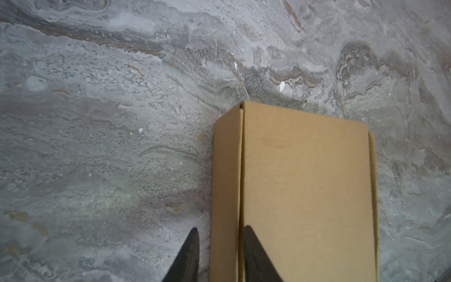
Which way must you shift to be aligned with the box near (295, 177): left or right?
Right

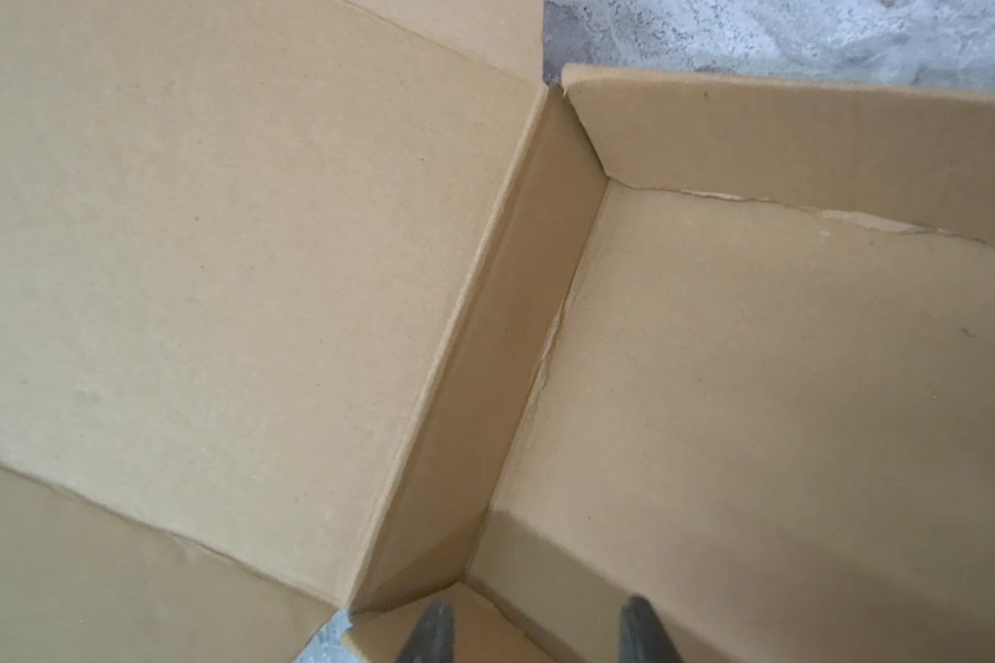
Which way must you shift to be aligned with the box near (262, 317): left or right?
Left

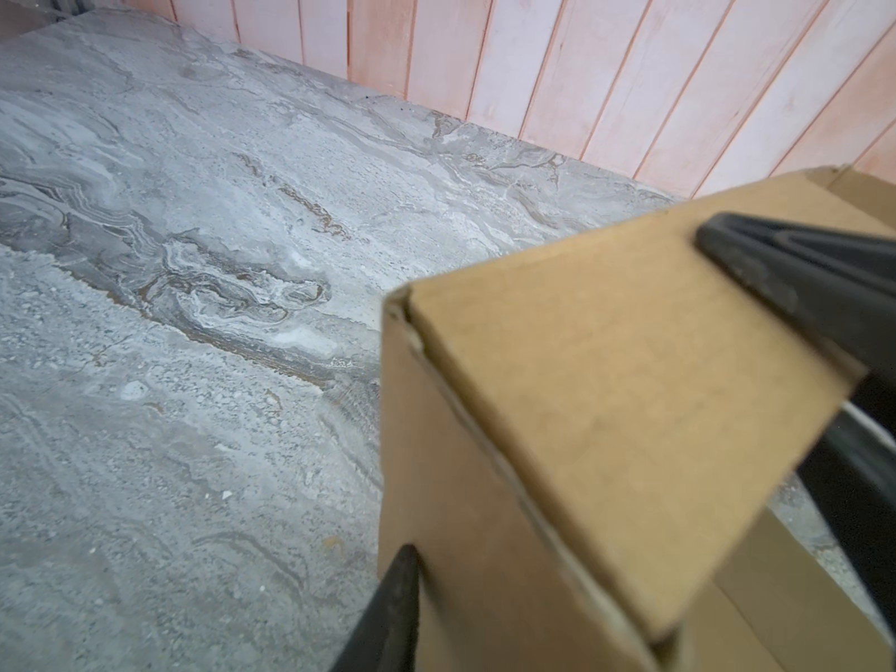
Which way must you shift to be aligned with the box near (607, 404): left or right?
Right

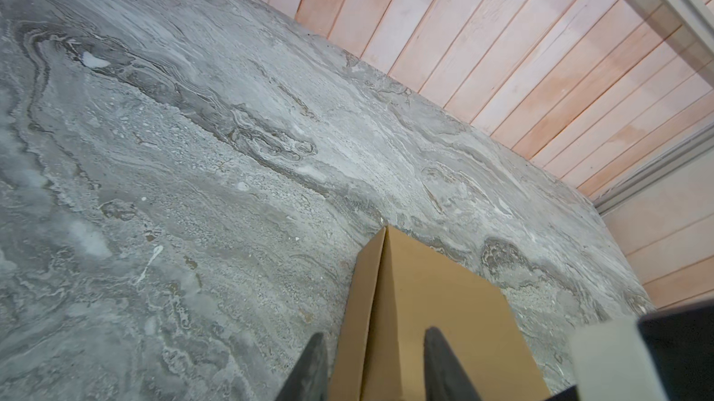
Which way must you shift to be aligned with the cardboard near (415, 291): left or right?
Right

